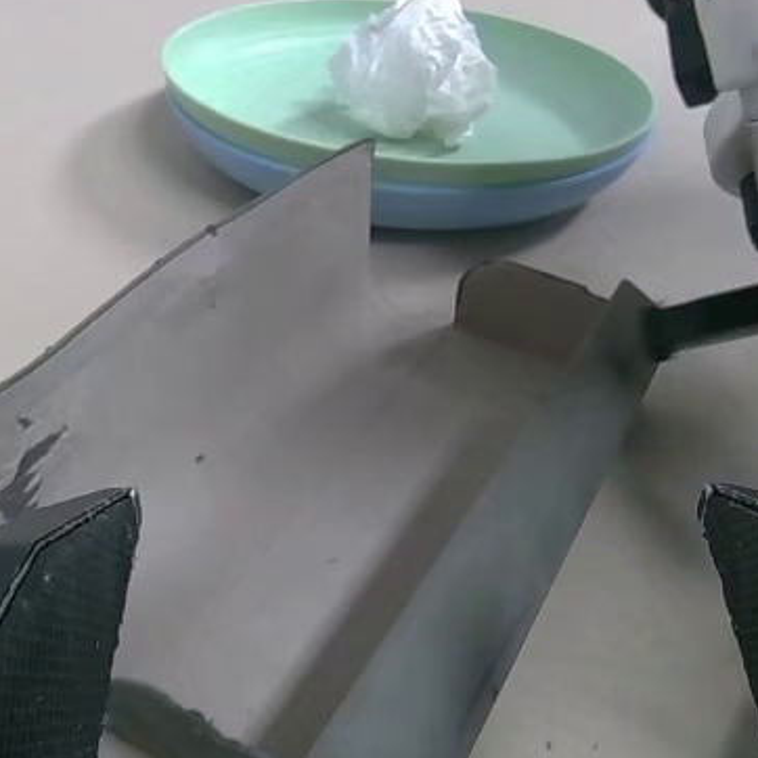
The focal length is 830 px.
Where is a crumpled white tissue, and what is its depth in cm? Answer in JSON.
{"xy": [411, 63], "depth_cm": 29.5}
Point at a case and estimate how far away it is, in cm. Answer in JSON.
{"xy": [308, 522], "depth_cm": 18.9}
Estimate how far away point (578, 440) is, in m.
0.171
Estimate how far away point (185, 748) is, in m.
0.133
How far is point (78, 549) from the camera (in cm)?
8.5
